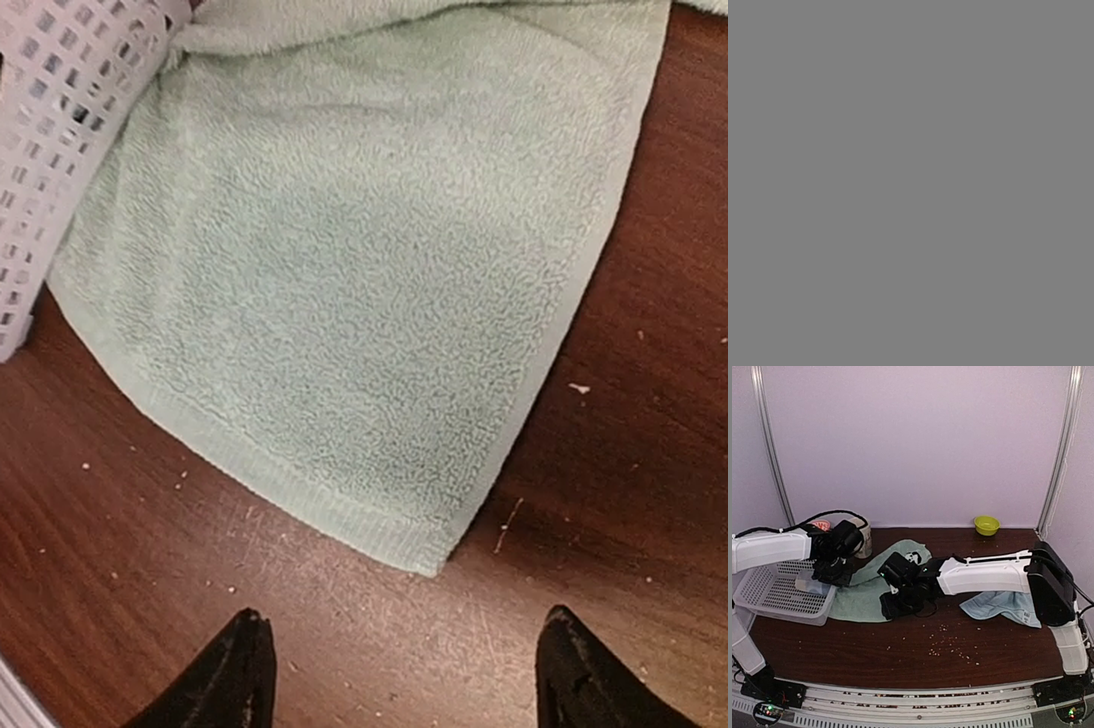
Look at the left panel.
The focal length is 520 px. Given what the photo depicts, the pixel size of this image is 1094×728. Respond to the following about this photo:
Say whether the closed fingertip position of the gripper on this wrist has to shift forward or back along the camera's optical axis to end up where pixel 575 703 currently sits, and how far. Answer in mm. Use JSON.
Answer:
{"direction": "back", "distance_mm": 27}

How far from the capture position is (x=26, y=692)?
0.701 ft

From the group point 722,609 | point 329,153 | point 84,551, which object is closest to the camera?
point 722,609

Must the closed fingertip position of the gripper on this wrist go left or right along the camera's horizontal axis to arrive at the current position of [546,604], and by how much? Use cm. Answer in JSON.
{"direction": "right", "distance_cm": 4.5}

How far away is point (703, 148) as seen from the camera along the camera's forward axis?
0.12 m

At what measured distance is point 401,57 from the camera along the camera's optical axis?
155mm

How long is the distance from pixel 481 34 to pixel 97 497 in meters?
0.23

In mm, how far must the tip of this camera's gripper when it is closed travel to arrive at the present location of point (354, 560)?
62

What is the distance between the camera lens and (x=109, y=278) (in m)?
0.19

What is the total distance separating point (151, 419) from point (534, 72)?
17.8 cm

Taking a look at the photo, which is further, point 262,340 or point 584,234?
point 262,340

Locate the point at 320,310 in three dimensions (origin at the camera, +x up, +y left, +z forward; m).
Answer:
(0.017, 0.014, 0.163)

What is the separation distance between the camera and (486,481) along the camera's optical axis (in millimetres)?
139

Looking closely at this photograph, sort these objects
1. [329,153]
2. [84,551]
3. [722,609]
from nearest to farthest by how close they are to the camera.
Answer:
1. [722,609]
2. [329,153]
3. [84,551]

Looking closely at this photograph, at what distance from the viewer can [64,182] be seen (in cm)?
18.0

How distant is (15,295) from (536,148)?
0.704 ft

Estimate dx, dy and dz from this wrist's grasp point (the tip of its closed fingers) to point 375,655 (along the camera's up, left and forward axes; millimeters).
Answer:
(-40, 4, 56)

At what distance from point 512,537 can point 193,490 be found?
0.11 m

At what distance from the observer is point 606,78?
12.8 cm

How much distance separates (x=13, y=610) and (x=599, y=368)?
30.7 centimetres

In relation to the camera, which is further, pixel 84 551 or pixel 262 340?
pixel 84 551

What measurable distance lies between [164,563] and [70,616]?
0.08 metres

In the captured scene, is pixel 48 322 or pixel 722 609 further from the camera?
pixel 48 322

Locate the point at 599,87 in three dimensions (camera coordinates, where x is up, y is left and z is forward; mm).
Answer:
(83, -70, 128)

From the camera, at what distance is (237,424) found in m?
0.17

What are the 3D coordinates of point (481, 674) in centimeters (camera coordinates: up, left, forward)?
(-9.6, -3.5, 13.6)

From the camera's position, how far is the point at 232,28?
0.17 metres
